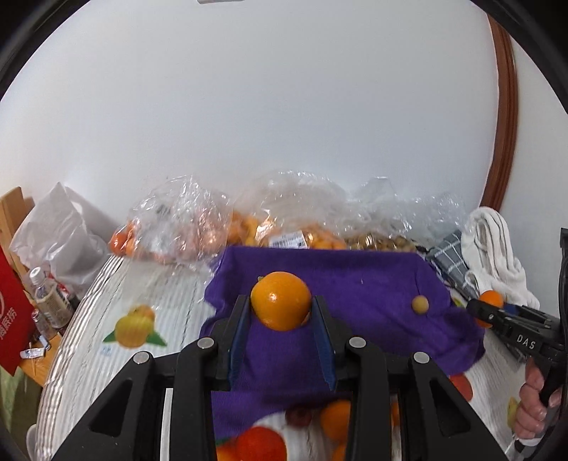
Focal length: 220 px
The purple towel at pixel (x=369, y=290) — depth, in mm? around 301mm
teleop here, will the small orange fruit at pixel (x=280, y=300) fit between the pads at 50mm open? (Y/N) Y
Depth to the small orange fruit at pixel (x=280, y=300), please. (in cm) around 10.8cm
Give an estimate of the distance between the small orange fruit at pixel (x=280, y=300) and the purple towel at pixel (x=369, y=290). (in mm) around 237mm
